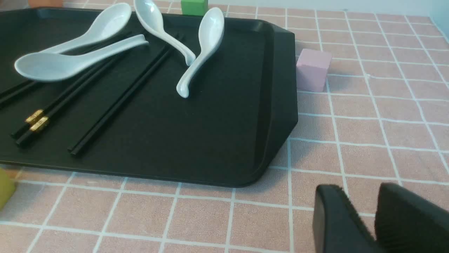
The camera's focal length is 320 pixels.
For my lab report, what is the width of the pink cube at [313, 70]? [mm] 36 mm.
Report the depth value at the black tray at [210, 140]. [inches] 12.8 in.
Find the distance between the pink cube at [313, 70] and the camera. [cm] 36.8 cm.
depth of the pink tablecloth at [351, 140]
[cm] 32.5 cm.
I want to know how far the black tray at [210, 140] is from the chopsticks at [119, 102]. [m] 0.124 m.
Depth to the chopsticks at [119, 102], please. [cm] 36.8 cm.
